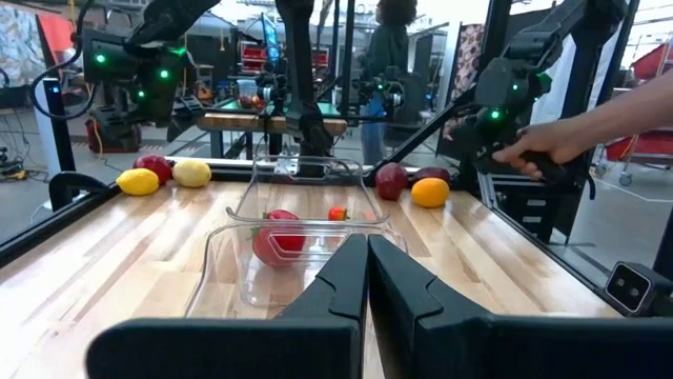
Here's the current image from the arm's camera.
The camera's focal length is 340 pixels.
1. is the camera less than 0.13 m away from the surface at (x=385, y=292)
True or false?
true
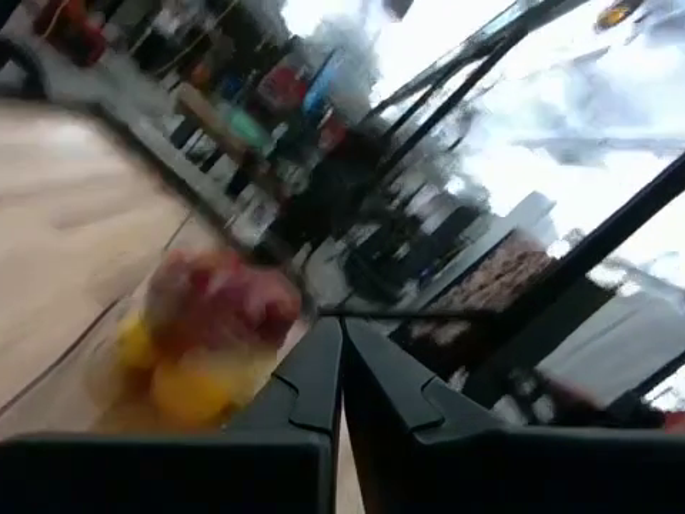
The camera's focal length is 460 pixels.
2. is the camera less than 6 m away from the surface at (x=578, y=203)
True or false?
true
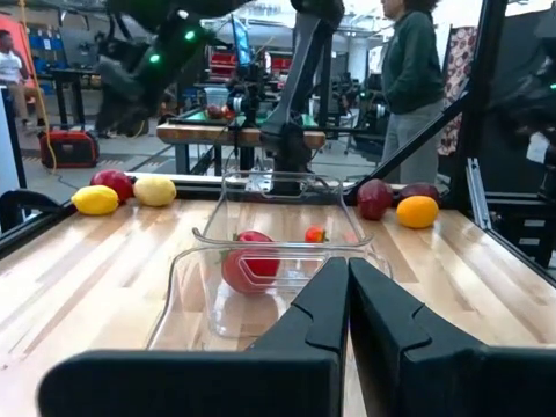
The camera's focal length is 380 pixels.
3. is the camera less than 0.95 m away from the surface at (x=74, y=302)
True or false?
true
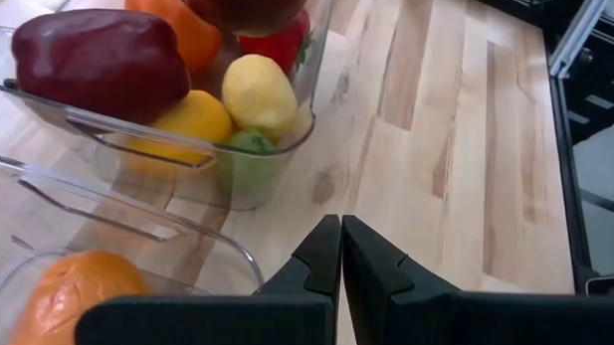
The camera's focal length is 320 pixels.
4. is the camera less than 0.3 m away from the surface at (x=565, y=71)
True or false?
false
